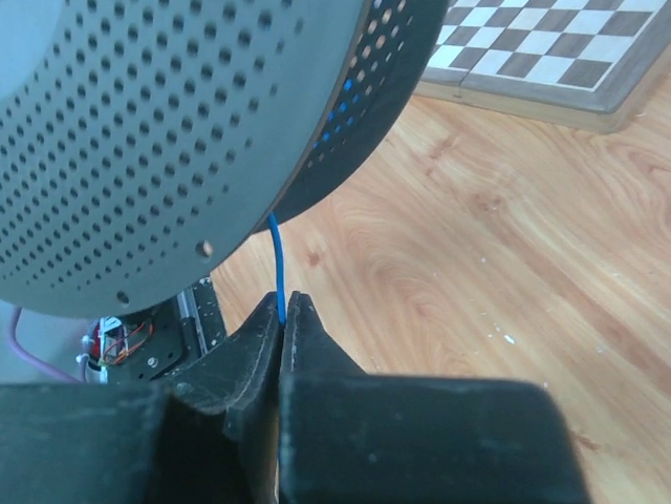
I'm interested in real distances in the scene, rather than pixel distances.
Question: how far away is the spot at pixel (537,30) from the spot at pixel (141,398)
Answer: roughly 52 cm

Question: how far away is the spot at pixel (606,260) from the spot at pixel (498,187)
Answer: roughly 11 cm

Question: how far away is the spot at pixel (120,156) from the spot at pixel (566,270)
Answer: roughly 33 cm

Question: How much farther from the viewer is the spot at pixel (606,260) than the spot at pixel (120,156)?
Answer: I'd say 24 cm.

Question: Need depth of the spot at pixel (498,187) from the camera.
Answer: Estimated at 41 cm.

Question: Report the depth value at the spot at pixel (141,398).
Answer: I'd estimate 3 cm.

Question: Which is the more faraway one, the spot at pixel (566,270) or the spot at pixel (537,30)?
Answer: The spot at pixel (537,30), it's more distant.

